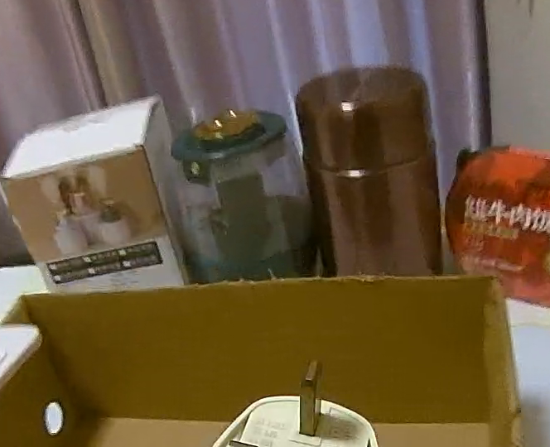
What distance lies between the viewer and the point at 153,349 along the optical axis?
0.423 metres

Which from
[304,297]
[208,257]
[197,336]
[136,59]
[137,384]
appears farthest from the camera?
[136,59]

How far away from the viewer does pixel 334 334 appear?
38.5cm

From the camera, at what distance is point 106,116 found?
0.561 meters

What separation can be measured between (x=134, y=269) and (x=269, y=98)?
0.950 metres

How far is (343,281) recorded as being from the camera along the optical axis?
36.4 cm

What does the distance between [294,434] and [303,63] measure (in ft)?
4.268

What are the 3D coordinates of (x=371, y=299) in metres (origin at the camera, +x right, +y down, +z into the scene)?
(0.057, 0.045, 0.365)

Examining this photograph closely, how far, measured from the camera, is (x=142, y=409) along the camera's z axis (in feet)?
1.514

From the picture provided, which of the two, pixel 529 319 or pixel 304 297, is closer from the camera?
pixel 304 297

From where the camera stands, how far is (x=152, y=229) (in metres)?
0.529

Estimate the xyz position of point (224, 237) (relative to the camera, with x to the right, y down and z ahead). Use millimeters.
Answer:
(-44, 11, 533)

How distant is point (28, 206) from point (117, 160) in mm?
93

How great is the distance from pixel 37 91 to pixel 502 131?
3.651 ft

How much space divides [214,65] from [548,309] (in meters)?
1.100

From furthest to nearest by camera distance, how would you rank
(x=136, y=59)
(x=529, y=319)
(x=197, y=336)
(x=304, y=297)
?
(x=136, y=59), (x=529, y=319), (x=197, y=336), (x=304, y=297)

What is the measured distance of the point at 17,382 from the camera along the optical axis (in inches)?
15.84

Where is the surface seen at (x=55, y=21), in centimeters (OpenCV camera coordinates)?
(-52.9, -50.9, 139.8)

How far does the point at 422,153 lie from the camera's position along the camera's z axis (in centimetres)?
47.9

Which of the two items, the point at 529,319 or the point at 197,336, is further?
the point at 529,319

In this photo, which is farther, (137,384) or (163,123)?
(163,123)

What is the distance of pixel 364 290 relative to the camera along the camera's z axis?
0.363m

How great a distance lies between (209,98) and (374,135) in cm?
103.1
